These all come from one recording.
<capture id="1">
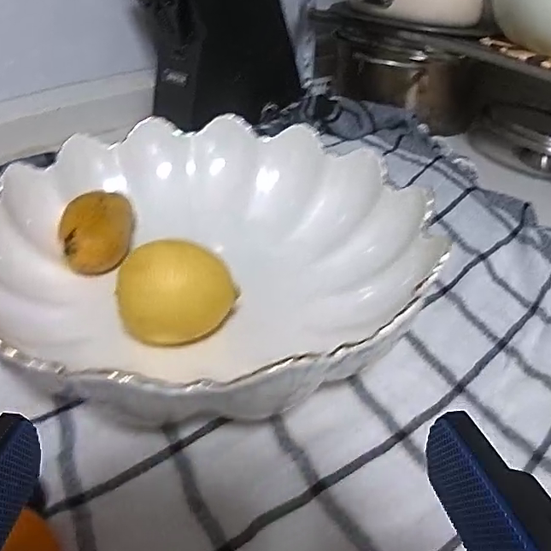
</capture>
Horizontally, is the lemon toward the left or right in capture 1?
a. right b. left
b
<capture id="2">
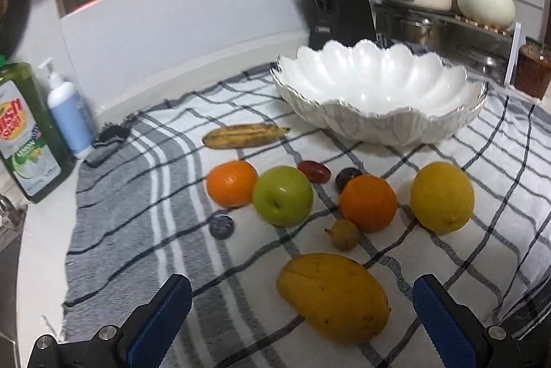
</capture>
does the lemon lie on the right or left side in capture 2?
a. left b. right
b
